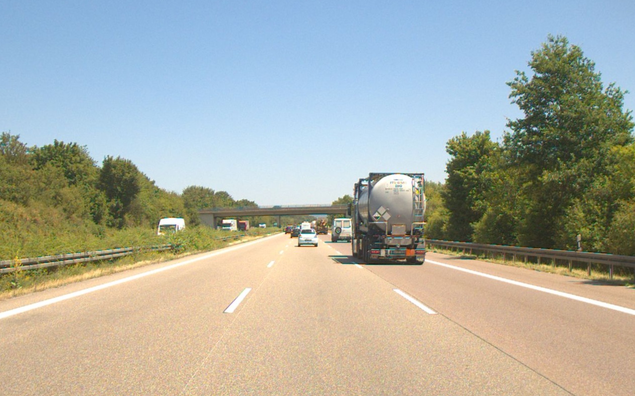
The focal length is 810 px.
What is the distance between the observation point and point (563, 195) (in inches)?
1574

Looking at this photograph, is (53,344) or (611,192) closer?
(53,344)

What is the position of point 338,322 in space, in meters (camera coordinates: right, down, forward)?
(0.35, 1.92, 13.05)

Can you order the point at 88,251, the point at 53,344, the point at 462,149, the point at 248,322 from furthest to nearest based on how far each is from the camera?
the point at 462,149 > the point at 88,251 > the point at 248,322 > the point at 53,344

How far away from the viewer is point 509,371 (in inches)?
343

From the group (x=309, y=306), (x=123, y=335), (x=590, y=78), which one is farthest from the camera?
(x=590, y=78)

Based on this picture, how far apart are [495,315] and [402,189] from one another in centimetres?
2048

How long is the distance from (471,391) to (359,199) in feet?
121

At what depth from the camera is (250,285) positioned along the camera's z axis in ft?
71.0

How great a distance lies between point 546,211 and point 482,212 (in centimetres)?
1533

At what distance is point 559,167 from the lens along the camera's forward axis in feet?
135

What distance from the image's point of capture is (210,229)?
228ft

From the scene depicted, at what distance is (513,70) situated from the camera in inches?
1693

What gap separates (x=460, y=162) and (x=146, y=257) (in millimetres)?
32991

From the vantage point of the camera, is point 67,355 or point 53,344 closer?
point 67,355

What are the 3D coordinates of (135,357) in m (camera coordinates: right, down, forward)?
(-2.16, 1.81, 9.57)

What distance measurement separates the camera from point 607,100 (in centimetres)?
4351

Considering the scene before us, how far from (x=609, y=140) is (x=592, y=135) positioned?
0.90 meters

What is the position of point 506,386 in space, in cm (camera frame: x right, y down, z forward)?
(184, 175, 784)

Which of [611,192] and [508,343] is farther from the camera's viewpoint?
[611,192]

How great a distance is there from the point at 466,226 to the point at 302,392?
56.3 meters

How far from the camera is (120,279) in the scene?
24441mm

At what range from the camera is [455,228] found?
63804mm
